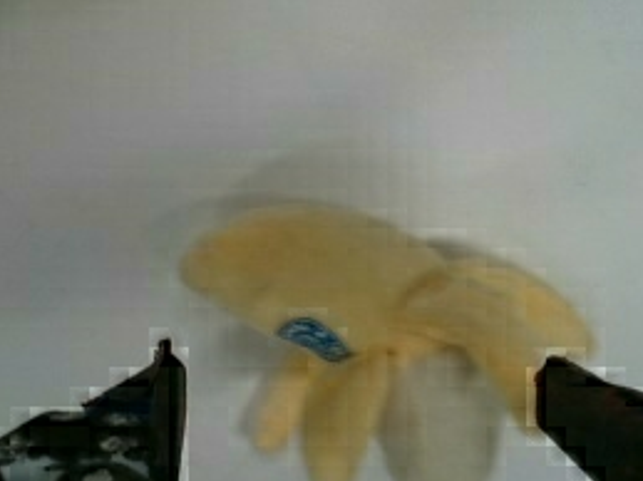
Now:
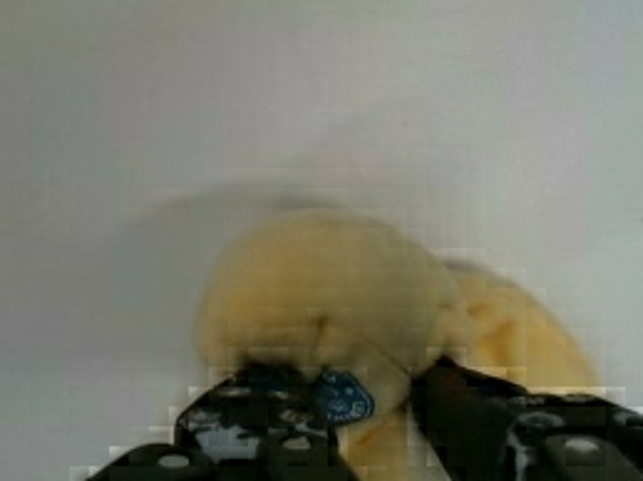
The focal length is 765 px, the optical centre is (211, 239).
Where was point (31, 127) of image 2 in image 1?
[47, 188]
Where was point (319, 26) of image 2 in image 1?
[273, 105]
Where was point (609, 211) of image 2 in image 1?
[503, 249]
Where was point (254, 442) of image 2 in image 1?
on the gripper
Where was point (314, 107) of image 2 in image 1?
[270, 170]
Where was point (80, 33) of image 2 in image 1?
[85, 114]
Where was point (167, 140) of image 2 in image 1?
[155, 196]
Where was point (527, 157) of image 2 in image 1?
[438, 207]
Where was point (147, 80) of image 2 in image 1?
[138, 150]
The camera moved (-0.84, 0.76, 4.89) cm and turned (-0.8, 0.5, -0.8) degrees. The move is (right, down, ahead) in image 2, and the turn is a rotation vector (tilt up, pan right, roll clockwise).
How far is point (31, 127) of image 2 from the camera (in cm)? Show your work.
In image 1: (47, 188)
Lens distortion: small
Corrected for the turn = (47, 188) rotated by (0.8, -0.5, 0.8) degrees = (41, 175)
Disparity in y = 175 - 127 = 48 px
Pixels from centre = 175 - 239 = -64 px
Depth = (focal length * move down - pixels from centre * move ahead) / disparity = (765 * 0.76 - (-64) * 4.89) / 48 = (581.4 - (-312.96)) / 48 = 894.36 / 48 = 18.6 cm
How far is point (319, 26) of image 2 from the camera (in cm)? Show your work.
In image 1: (273, 105)
Lens distortion: small
Corrected for the turn = (273, 105) rotated by (0.8, -0.5, 0.8) degrees = (268, 95)
Disparity in y = 95 - 26 = 69 px
Pixels from centre = 95 - 239 = -144 px
Depth = (focal length * move down - pixels from centre * move ahead) / disparity = (765 * 0.76 - (-144) * 4.89) / 69 = (581.4 - (-704.16)) / 69 = 1285.56 / 69 = 18.6 cm
